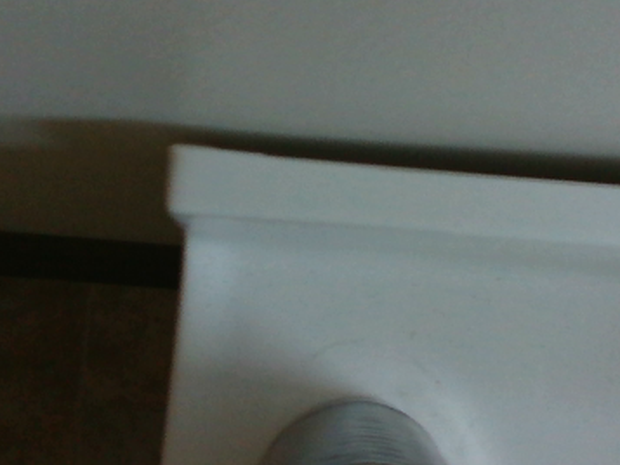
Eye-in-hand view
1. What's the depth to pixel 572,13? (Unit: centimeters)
I'd estimate 18.3 cm.
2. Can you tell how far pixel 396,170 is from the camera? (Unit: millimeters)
292 mm, roughly.
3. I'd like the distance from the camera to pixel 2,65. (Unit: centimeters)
It's roughly 26.5 cm from the lens.
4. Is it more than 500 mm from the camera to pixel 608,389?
no
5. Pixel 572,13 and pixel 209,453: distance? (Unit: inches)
Around 8.5 in.
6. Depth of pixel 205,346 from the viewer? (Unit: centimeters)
Approximately 35.1 cm.
